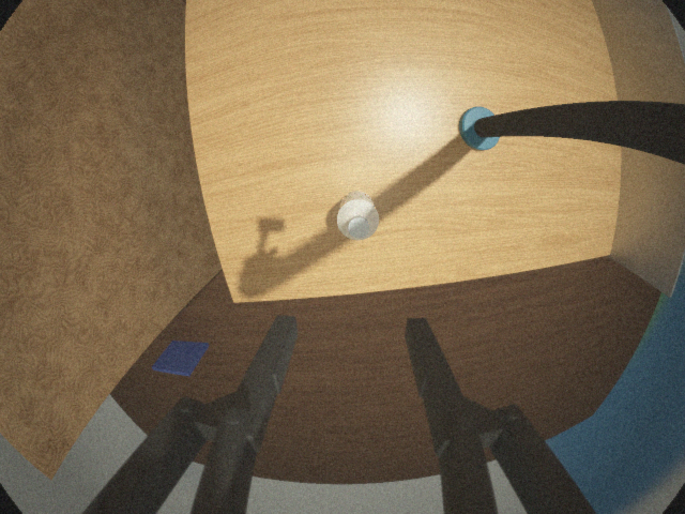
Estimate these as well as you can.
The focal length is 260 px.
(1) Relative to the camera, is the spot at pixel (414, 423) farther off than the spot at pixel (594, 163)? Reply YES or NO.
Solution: YES
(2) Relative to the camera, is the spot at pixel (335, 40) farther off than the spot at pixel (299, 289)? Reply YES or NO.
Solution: NO
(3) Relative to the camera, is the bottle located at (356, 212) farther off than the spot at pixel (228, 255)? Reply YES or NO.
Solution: NO
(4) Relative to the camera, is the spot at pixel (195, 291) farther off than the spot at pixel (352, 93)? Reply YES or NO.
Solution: YES
